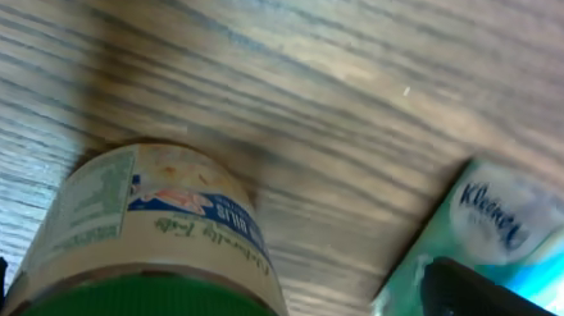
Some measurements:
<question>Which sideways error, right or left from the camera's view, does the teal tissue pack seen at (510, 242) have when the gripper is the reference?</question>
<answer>right</answer>
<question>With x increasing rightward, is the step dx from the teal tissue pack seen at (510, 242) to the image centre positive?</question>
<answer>no</answer>
